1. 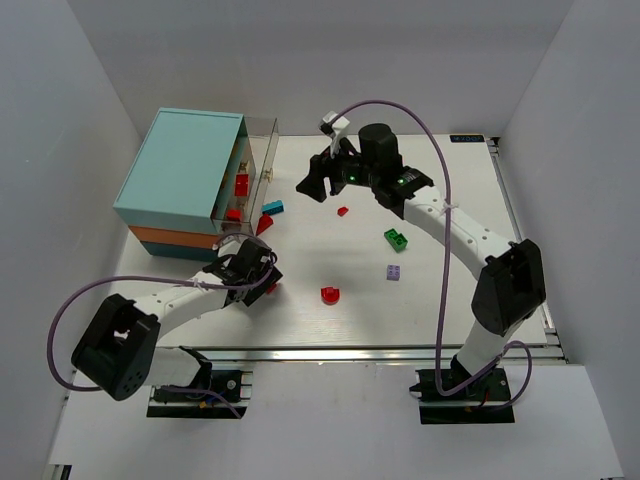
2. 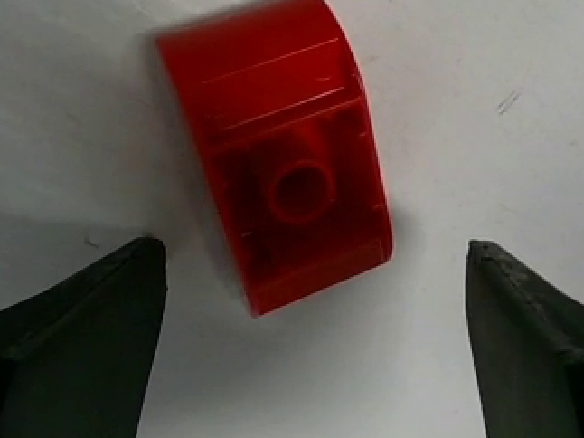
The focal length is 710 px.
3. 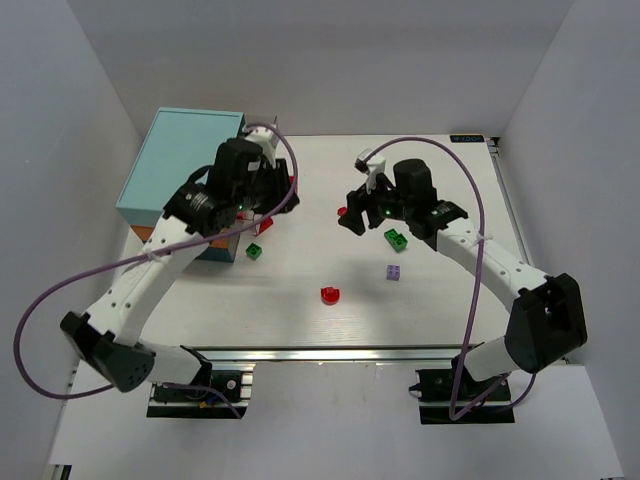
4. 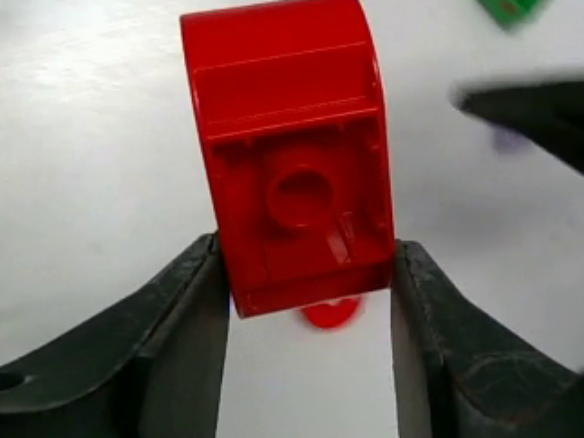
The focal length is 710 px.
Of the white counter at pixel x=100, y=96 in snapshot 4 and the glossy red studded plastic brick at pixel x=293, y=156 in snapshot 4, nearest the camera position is the glossy red studded plastic brick.
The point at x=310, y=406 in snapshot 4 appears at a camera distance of 460mm.
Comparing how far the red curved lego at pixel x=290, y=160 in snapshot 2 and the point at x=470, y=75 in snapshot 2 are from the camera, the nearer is the red curved lego at pixel x=290, y=160 in snapshot 2.
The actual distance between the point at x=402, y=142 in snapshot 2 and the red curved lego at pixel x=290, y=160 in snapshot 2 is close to 41mm.
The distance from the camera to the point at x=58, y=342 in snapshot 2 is 98mm.
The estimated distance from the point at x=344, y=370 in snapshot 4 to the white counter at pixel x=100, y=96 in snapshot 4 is 228mm.
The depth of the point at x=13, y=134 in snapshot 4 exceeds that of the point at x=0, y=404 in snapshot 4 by 341mm.
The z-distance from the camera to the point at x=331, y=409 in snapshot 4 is 464mm.
